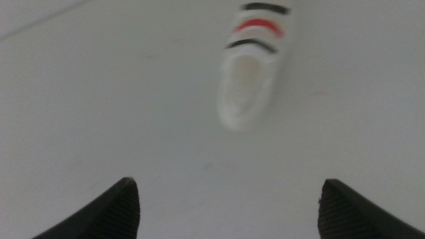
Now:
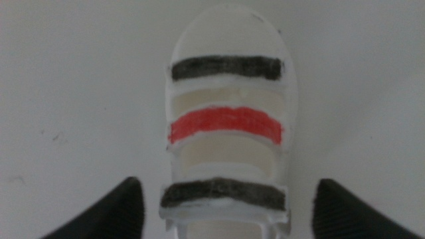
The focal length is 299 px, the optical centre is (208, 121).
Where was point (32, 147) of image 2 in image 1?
[160, 46]
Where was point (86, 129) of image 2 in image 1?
[188, 41]
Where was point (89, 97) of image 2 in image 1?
[194, 26]
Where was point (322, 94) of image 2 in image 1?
[308, 40]
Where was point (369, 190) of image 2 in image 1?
[321, 89]
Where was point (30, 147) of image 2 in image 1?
[159, 45]
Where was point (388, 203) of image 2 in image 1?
[330, 97]
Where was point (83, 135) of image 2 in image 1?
[186, 43]
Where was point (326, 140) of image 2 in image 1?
[305, 62]
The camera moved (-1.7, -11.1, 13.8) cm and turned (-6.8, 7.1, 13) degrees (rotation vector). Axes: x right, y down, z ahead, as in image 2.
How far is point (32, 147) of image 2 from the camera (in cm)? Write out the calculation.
Same point in image 1: (160, 46)
Lens distortion: small
With the camera's turn undone = (160, 46) rotated by (6.8, -7.1, -13) degrees = (98, 22)
Shift in y = 22 - 147 = -125 px
Pixels from centre = 22 - 121 = -99 px
Depth = (focal length · move down - pixels from centre · move ahead) / shift = (299 · (-11.1) - (-99) · 13.8) / (-125) = (-3318.9 - (-1366.2)) / (-125) = -1952.7 / (-125) = 15.6 cm
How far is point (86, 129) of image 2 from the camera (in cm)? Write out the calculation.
Same point in image 1: (188, 41)
Lens distortion: small
With the camera's turn undone = (188, 41) rotated by (6.8, -7.1, -13) degrees = (126, 11)
Shift in y = 11 - 129 = -118 px
Pixels from centre = 11 - 121 = -110 px
Depth = (focal length · move down - pixels from centre · move ahead) / shift = (299 · (-11.1) - (-110) · 13.8) / (-118) = (-3318.9 - (-1518)) / (-118) = -1800.9 / (-118) = 15.3 cm
